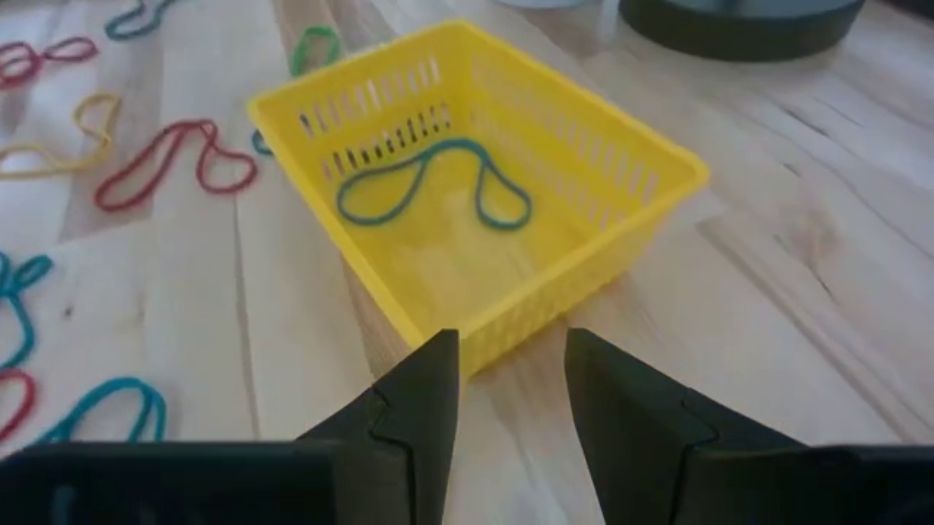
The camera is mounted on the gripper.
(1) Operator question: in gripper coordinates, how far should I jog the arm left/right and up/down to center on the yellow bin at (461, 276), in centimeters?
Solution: Left 1.4 cm / down 2.0 cm
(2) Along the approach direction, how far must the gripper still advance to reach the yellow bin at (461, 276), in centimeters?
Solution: 9.4 cm
